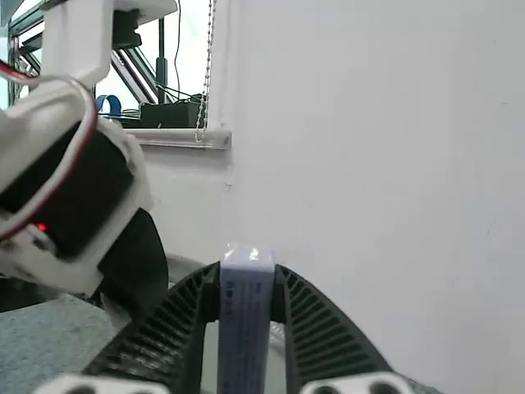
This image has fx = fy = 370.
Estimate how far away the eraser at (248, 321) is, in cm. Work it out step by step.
Physical size: about 1.7 cm
Edges: (219, 321), (270, 322)
Apparent size = sqrt((270 - 219)^2 + (322 - 321)^2) = 51 px
Depth = focal length * physical size / apparent size = 370 * 1.7 / 51 = 12.3 cm
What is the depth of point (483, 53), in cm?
36.3
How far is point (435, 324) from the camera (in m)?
0.40
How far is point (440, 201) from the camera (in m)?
0.39
